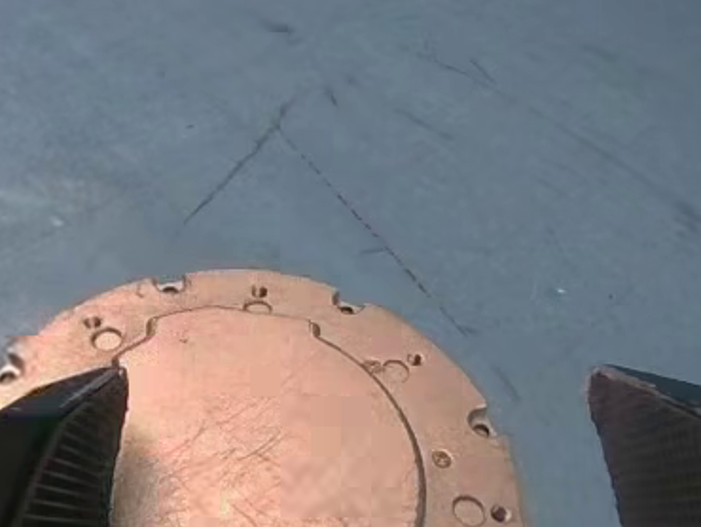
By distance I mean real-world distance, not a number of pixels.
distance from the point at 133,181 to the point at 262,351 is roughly 110 millimetres
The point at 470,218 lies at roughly 224 millimetres from the camera.
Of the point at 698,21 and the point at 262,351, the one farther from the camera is the point at 698,21.
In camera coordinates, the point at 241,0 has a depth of 290 millimetres.
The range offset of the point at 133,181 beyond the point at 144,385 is 100 millimetres.
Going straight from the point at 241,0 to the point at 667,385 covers 243 millimetres.
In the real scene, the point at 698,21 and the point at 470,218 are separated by 163 millimetres, point to point.
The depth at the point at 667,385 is 90 millimetres.
